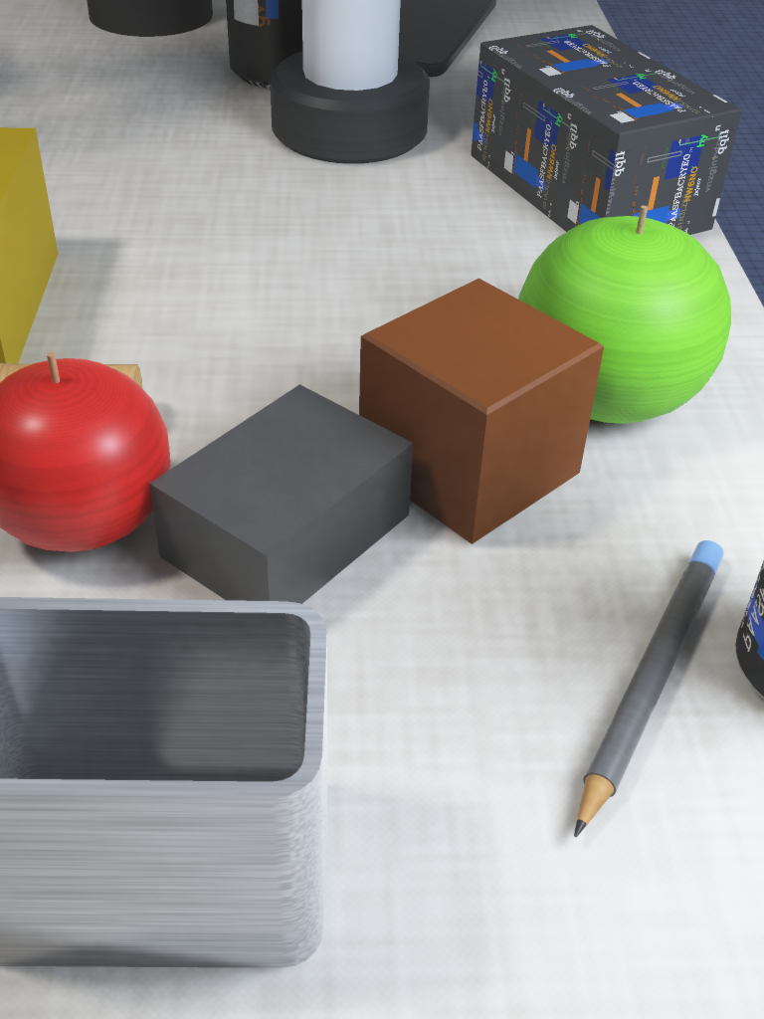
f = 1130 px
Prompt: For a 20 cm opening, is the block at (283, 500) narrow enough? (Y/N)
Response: Y.

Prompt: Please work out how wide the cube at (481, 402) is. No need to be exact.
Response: Roughly 7 cm.

